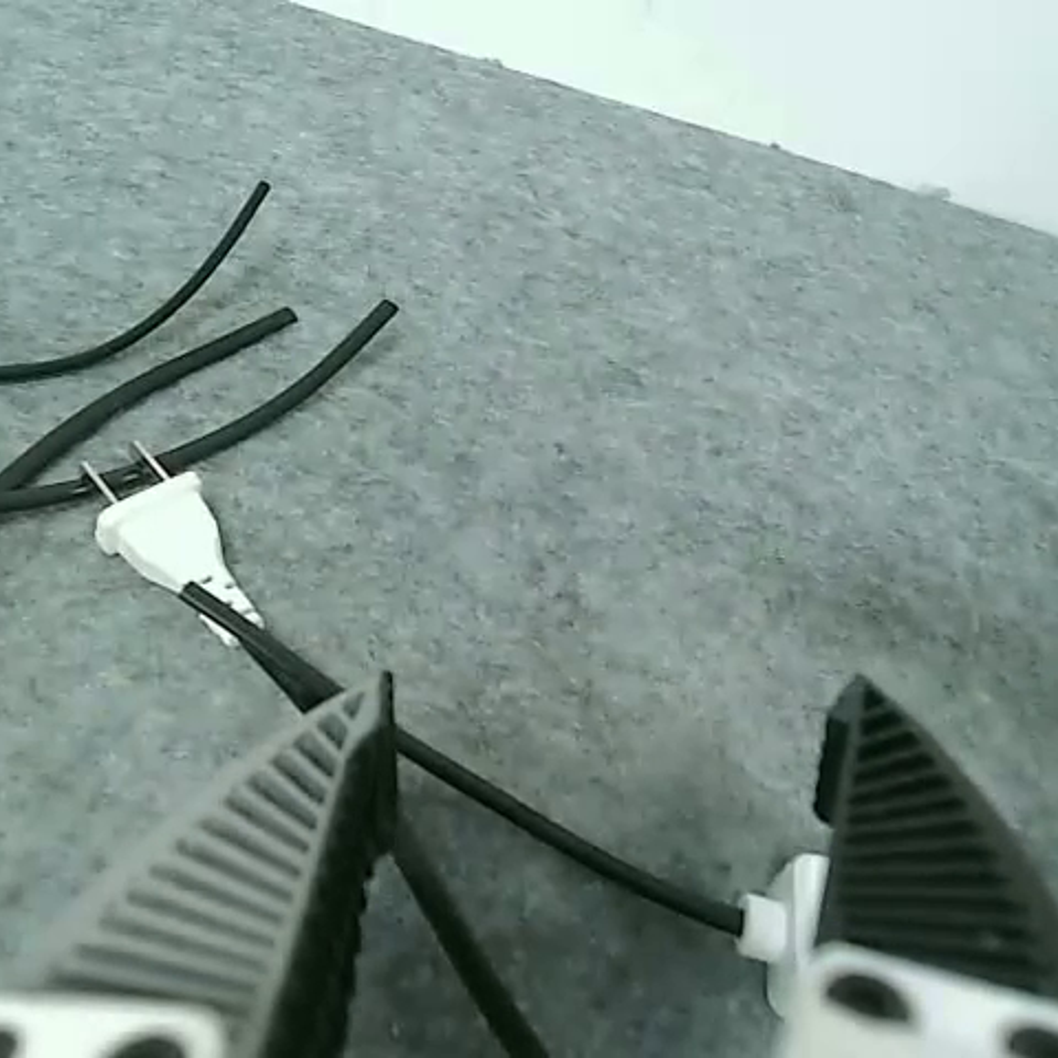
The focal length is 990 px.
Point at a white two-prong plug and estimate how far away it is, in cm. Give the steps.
Pixel: (162, 527)
Edges: (128, 563), (217, 524)
Span in pixels = sqrt((217 - 128)^2 + (563 - 524)^2) = 97 px
Real span: about 1.7 cm
Depth = focal length * real span / span in pixels = 990 * 1.7 / 97 = 17.4 cm
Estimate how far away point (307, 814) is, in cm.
9.9
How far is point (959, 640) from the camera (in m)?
0.232
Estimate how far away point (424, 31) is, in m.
0.355
